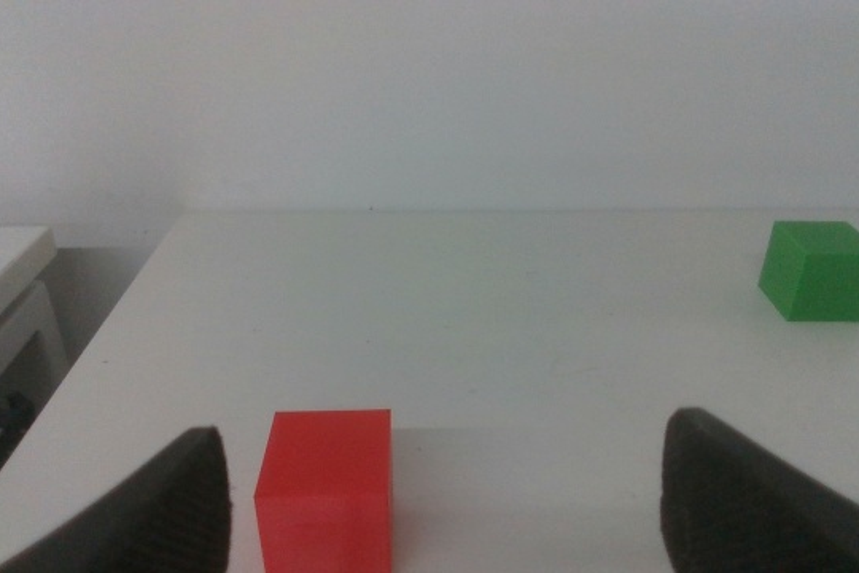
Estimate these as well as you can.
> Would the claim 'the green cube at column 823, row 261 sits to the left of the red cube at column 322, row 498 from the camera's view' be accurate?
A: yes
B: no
B
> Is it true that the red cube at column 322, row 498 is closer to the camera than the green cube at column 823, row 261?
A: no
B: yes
B
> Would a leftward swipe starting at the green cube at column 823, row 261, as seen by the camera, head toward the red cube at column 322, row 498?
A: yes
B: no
A
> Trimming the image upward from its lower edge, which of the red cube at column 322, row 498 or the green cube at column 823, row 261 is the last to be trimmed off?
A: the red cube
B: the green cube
B
